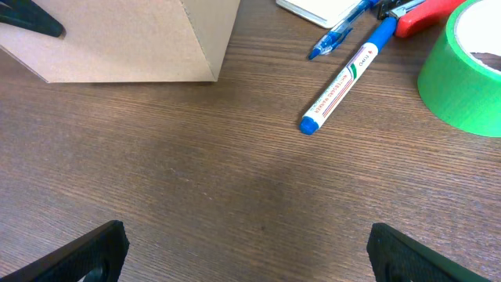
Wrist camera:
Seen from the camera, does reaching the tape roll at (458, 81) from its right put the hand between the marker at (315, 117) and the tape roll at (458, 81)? no
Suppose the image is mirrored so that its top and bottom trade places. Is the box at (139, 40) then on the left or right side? left
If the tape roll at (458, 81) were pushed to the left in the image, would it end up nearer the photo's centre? yes
